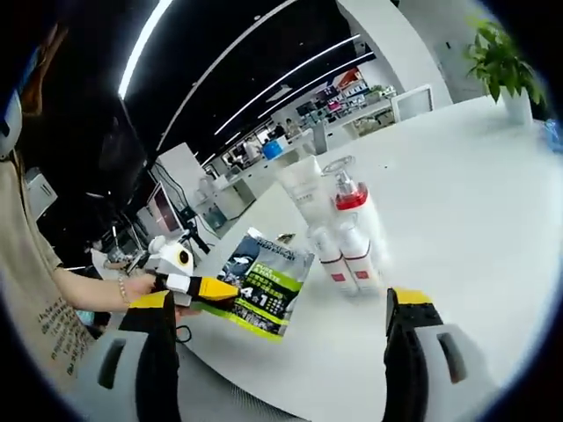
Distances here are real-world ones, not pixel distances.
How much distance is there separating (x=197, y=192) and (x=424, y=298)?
4682mm

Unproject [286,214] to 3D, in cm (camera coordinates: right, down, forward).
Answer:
(2.2, 1.4, 61.6)

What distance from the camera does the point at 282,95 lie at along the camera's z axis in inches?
191.17

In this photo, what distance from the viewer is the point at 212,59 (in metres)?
2.020

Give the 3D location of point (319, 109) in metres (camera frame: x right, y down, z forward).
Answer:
(1.113, -2.821, 4.514)

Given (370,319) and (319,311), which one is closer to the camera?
(370,319)

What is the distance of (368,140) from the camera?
827 millimetres

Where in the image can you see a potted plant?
(503, 57)

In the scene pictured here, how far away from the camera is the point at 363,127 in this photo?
3.697 m

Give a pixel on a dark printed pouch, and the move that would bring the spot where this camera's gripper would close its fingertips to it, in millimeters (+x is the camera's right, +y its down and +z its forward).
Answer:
[264, 281], offset (-30, 30, 83)

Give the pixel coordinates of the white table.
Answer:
(457, 176)

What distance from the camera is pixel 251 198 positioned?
4000 millimetres

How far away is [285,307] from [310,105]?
5.428m

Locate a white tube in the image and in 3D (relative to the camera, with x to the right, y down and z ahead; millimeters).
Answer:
(303, 189), at (30, -27, 228)

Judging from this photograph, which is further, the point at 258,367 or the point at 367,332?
the point at 258,367

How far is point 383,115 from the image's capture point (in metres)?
3.181

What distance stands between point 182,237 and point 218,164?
5264 millimetres

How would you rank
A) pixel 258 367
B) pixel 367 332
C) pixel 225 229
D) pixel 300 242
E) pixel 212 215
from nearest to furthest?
pixel 367 332 → pixel 258 367 → pixel 300 242 → pixel 225 229 → pixel 212 215

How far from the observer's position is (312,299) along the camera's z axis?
10.31 inches

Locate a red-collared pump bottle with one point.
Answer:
(350, 200)

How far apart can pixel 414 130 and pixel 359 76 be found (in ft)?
16.481

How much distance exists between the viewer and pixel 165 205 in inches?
27.18
